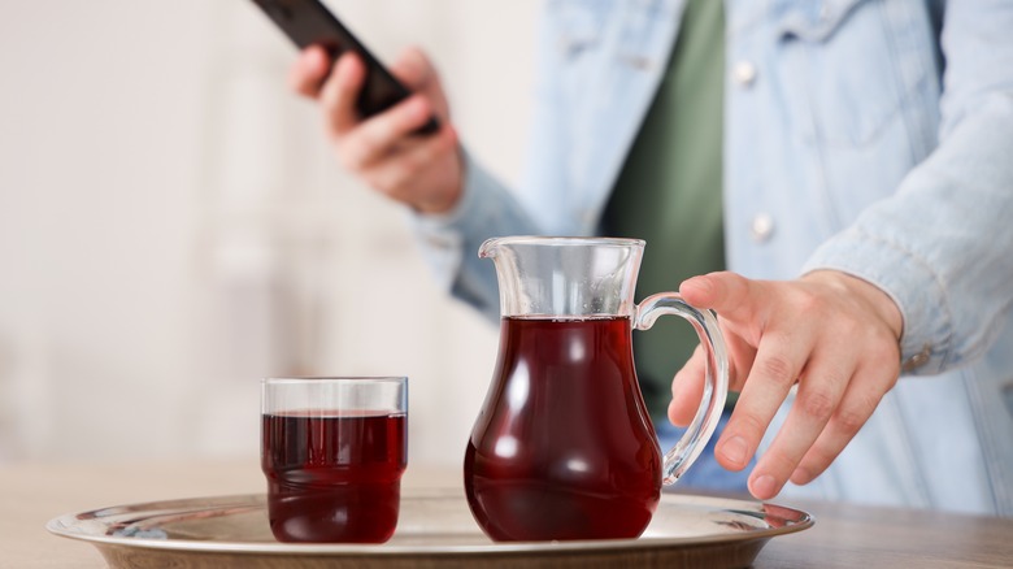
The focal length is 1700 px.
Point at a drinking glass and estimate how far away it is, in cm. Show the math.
Location: (334, 456)
Edges: (329, 542), (338, 377)
Size in the image = √((338 - 329)² + (542 - 377)²) = 165 px
Actual size ≈ 9.5 cm
Depth = focal length · actual size / size in the image = 1700 · 9.5 / 165 = 97.9 cm
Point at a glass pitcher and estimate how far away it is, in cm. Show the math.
Location: (575, 395)
Edges: (565, 538), (588, 239)
Size in the image = √((588 - 565)² + (538 - 239)²) = 300 px
Actual size ≈ 16.7 cm
Depth = focal length · actual size / size in the image = 1700 · 16.7 / 300 = 94.6 cm
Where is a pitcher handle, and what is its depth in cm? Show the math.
Location: (711, 382)
Edges: (681, 296), (692, 463)
Size in the image = √((692 - 681)² + (463 - 296)²) = 167 px
Actual size ≈ 9.6 cm
Depth = focal length · actual size / size in the image = 1700 · 9.6 / 167 = 97.7 cm
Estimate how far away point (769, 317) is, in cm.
101.3
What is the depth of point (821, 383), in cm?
102.2
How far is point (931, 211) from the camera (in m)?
1.223
